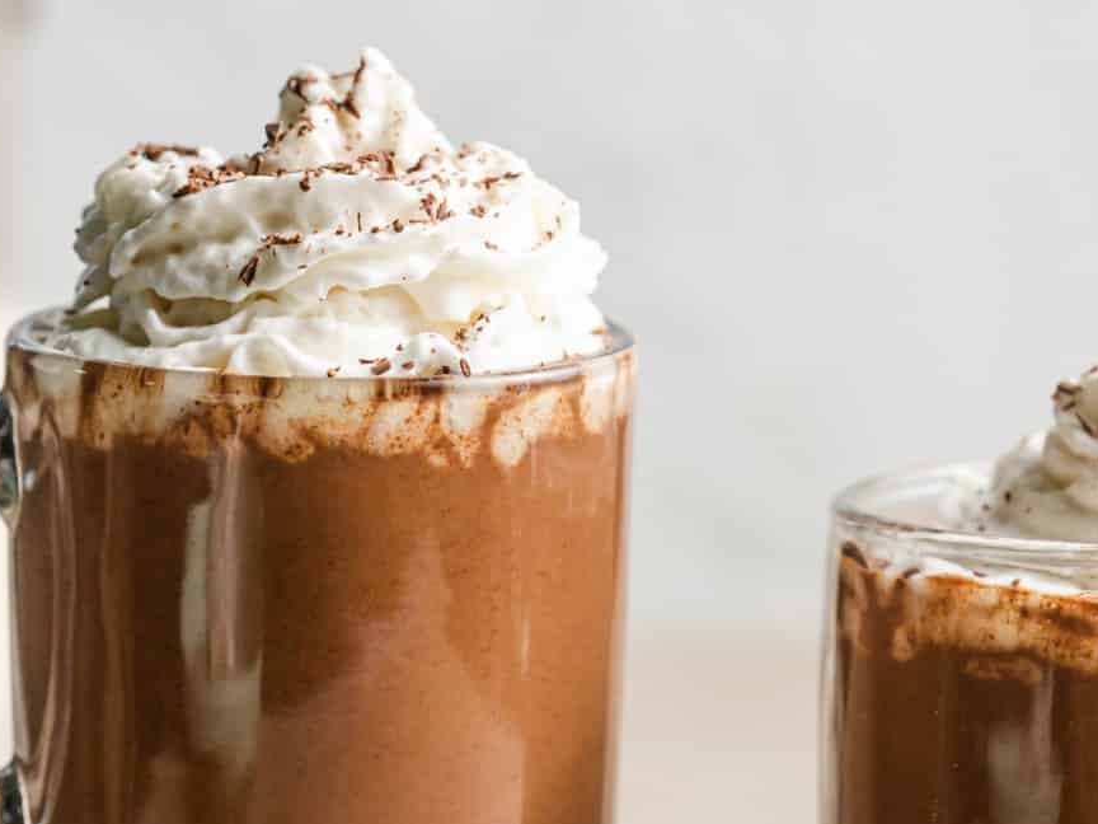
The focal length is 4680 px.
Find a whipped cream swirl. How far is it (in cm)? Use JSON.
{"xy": [337, 248], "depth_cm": 62.3}
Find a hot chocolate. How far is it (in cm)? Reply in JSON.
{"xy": [282, 594], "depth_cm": 62.4}
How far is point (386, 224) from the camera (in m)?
0.628
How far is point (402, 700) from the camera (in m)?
0.629
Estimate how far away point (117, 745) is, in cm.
63.9
